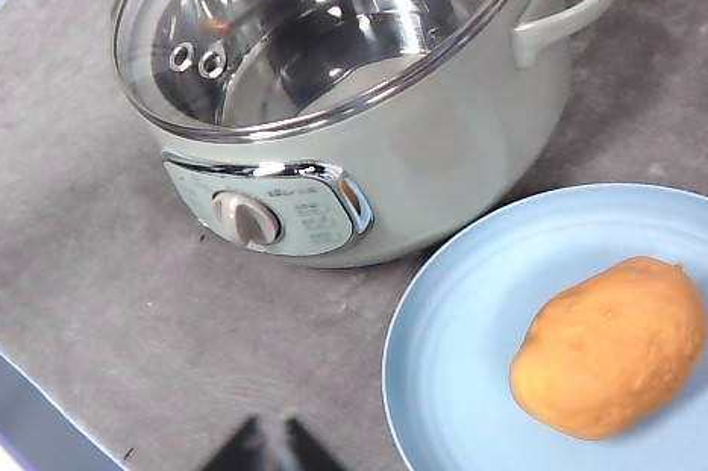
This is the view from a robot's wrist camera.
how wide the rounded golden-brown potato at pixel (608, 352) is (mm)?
61 mm
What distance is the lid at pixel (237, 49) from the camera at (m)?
0.462 m
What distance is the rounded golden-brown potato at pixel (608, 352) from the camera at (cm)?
28.4 cm
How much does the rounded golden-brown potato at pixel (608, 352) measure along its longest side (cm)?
8.7 cm
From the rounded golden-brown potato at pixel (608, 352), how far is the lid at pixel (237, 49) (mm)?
308 mm
